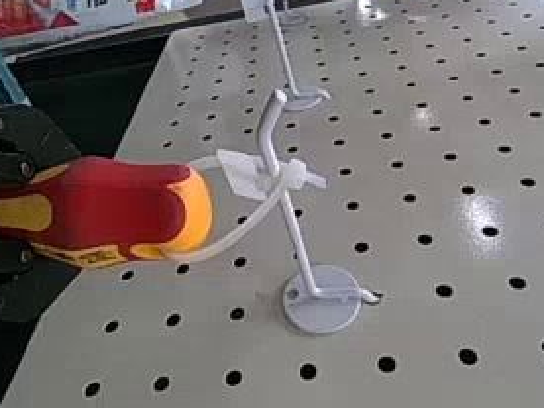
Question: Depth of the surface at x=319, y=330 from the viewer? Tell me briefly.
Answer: The camera is 17.4 cm from the surface at x=319, y=330.

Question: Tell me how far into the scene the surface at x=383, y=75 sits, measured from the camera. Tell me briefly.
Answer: Its depth is about 33.3 cm.

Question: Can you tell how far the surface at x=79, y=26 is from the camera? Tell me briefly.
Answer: Roughly 26.0 cm from the viewpoint.

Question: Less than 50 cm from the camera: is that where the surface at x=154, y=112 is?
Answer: yes

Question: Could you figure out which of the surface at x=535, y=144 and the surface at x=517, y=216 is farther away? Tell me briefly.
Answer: Looks like the surface at x=535, y=144.

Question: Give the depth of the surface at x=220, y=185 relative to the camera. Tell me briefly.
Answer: Around 26.3 cm.

